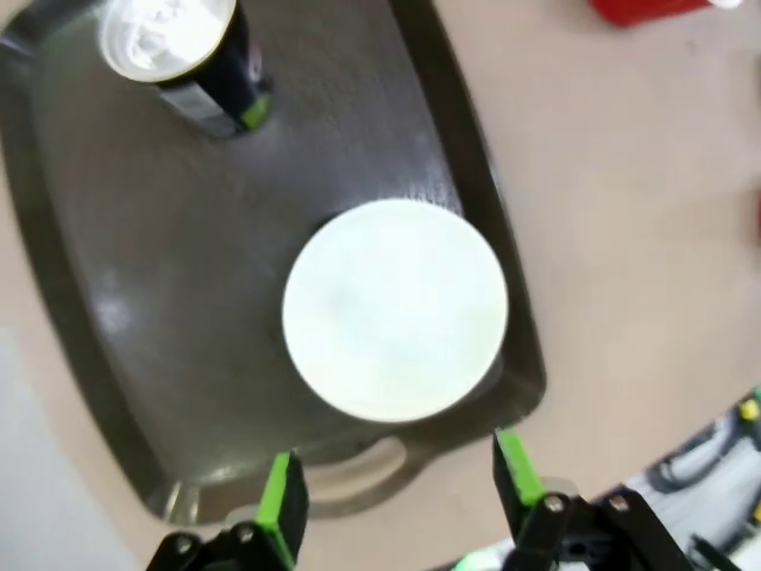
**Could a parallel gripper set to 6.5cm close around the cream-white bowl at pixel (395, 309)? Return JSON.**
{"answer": false}

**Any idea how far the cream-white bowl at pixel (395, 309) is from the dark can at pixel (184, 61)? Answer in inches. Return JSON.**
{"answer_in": 5.6}

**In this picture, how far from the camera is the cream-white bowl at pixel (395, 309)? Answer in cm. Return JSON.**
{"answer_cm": 20.8}

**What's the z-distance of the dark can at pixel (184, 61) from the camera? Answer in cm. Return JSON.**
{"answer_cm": 11.8}

